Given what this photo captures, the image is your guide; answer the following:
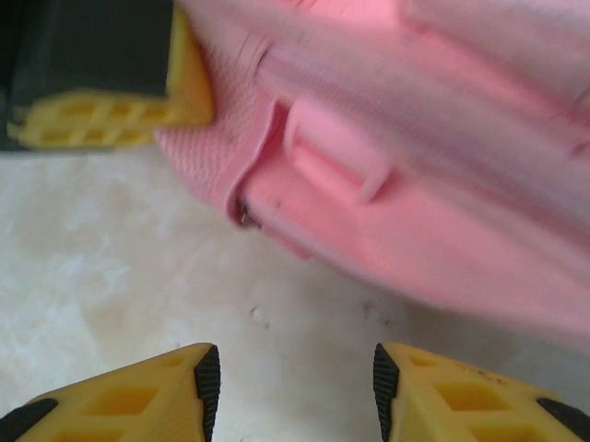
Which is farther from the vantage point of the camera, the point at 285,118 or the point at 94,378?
the point at 285,118

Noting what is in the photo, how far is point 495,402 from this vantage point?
6.4cm

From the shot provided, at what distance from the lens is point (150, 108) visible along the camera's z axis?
4.42 inches

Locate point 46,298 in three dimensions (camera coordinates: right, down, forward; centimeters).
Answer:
(-13.3, 4.0, 19.2)

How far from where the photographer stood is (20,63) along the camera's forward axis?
0.266 ft

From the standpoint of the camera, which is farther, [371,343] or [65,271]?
[65,271]

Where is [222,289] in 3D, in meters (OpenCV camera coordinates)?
(-0.035, 0.031, 0.174)

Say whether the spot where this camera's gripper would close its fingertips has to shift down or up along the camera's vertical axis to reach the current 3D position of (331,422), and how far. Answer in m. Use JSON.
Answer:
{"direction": "down", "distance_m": 0.045}

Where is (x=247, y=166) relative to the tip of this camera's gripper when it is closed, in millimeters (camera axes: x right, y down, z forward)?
(-17, -56, 33)

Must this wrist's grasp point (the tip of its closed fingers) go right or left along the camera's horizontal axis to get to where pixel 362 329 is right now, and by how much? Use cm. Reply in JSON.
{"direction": "right", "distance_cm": 2.8}

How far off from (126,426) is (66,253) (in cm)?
17.4

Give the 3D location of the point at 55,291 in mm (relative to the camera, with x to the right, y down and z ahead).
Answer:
(-129, 36, 193)

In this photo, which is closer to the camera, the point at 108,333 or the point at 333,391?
the point at 333,391

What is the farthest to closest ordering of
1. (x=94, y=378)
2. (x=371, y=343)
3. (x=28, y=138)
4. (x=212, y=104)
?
(x=371, y=343), (x=212, y=104), (x=28, y=138), (x=94, y=378)

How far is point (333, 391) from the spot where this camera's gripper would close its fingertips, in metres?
0.067

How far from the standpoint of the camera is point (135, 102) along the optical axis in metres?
0.106

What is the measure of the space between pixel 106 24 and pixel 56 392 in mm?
88

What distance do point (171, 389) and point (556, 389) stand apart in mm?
141

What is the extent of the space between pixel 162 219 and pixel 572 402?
0.195 metres

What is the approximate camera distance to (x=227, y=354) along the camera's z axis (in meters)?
0.163

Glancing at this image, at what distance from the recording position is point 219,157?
132 millimetres

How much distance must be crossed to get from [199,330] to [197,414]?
0.095 meters

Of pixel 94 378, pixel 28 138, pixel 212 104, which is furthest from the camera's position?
pixel 212 104

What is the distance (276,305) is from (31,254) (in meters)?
0.148

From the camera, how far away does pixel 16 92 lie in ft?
0.273

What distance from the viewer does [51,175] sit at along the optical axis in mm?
221

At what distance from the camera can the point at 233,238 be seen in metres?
0.181
